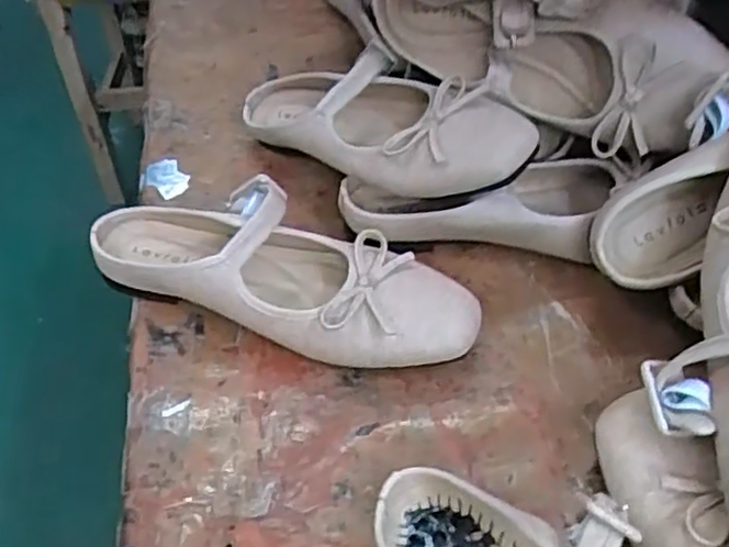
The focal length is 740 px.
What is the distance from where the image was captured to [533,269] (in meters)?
0.472

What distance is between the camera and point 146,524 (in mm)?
371

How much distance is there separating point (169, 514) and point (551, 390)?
215 mm

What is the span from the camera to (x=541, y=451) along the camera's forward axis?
0.389 metres

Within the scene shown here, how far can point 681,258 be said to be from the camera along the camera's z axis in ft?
1.374

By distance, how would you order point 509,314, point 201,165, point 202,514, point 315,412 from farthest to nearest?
point 201,165 > point 509,314 > point 315,412 > point 202,514

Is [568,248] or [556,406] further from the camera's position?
[568,248]

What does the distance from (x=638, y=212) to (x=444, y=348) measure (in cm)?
14.3

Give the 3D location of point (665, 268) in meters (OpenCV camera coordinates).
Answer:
(0.171, -0.003, 0.418)

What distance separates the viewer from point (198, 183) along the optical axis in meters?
0.545

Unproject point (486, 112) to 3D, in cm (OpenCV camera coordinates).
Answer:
(7.2, -9.5, 43.6)

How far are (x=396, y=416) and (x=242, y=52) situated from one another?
401 millimetres

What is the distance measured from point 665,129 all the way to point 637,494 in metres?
0.214

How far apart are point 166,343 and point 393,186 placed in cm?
16.8

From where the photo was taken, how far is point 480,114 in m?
0.434

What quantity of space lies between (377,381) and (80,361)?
3.513ft

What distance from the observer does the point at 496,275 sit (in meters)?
0.472

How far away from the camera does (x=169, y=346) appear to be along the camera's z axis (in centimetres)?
44.5

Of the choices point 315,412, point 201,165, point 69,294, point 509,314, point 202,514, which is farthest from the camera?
point 69,294

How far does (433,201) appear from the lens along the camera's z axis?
0.443 m

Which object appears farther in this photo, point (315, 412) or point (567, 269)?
point (567, 269)

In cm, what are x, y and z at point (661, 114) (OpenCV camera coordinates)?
(17.3, -9.2, 42.8)

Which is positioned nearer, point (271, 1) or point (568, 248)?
point (568, 248)
